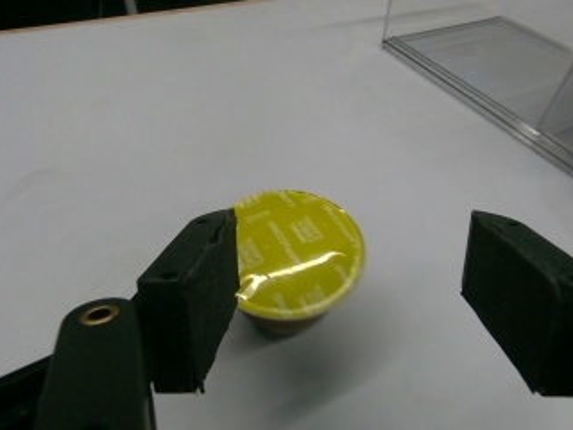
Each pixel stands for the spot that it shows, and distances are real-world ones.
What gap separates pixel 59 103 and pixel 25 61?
0.061 meters

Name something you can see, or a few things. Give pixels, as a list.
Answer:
- yellow foil lid (301, 257)

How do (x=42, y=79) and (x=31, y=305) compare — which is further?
(x=42, y=79)

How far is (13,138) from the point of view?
22.8 centimetres

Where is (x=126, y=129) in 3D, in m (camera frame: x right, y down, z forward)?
(-0.109, -0.058, 0.273)

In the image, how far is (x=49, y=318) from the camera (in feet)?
0.505

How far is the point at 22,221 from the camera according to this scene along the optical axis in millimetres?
185

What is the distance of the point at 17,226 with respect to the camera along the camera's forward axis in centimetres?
18.2

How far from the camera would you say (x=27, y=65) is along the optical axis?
0.300 meters

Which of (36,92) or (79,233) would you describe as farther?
(36,92)

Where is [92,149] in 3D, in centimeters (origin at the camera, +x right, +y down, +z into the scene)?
(-11.8, -4.0, 24.5)

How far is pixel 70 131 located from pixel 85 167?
0.039 meters

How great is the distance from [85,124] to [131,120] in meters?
0.031

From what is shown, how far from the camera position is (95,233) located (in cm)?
19.3

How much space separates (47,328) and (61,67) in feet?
0.795

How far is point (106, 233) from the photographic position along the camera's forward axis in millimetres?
196

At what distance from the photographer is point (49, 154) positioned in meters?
0.228
